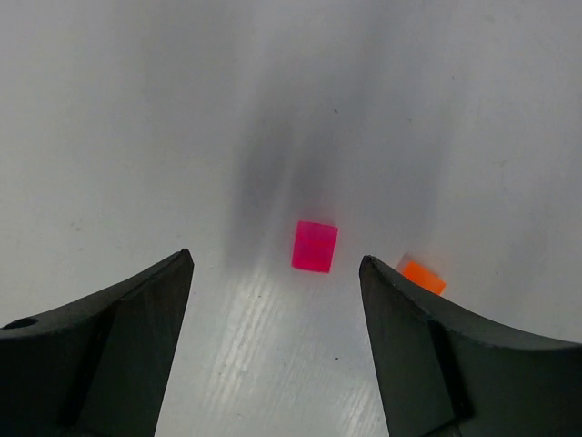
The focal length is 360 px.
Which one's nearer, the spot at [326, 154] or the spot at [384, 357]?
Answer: the spot at [384, 357]
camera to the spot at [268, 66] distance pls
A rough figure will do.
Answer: 23 centimetres
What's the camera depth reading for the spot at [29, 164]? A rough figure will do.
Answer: 24 centimetres
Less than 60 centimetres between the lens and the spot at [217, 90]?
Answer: yes
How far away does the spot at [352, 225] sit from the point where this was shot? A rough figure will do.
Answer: 24 centimetres
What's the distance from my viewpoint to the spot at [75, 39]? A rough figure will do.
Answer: 24 centimetres
